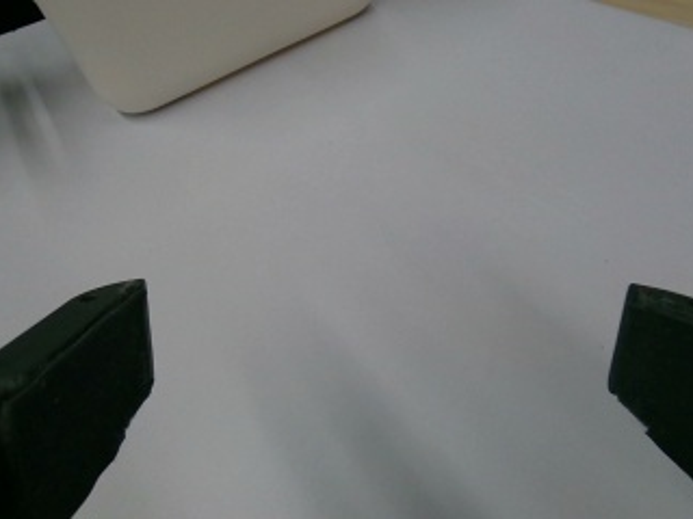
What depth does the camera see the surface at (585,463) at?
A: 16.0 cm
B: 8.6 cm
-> A
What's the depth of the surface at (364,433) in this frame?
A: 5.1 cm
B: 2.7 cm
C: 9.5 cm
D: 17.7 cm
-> D
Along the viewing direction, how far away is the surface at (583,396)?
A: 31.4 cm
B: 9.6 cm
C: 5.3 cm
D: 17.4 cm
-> D
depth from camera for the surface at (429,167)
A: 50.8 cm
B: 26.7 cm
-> B
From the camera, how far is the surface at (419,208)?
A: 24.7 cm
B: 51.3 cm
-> A
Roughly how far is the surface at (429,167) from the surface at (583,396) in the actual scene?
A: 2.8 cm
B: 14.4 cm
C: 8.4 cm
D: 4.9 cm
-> B
